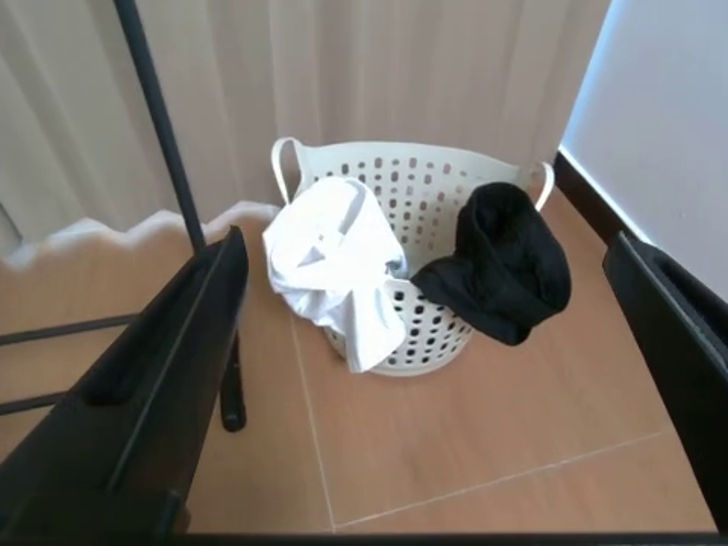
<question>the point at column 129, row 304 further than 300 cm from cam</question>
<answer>Nope</answer>
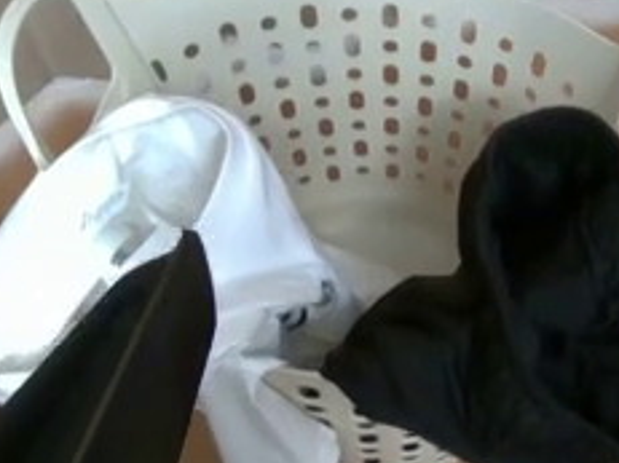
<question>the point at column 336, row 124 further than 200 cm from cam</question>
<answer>Nope</answer>
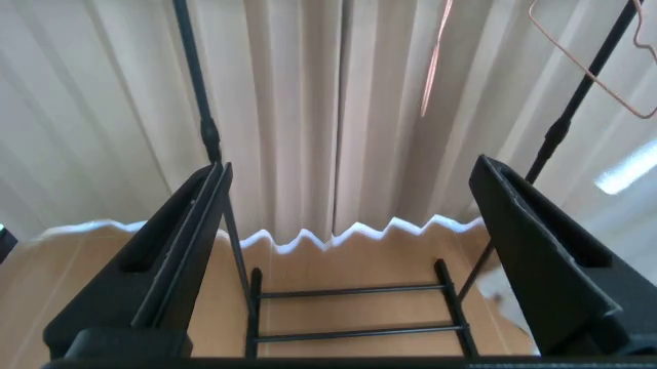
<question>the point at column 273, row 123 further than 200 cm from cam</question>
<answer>Nope</answer>
